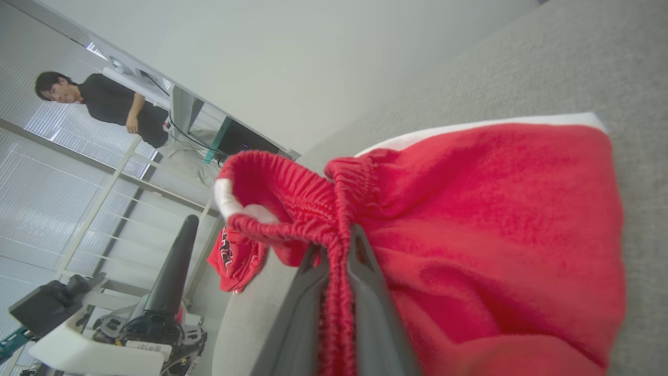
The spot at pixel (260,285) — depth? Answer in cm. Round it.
39 cm
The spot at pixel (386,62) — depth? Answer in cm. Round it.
61 cm
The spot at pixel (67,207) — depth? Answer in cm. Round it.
232 cm
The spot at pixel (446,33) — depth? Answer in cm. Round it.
51 cm
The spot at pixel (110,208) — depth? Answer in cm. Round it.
249 cm
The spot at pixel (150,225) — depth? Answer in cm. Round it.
265 cm
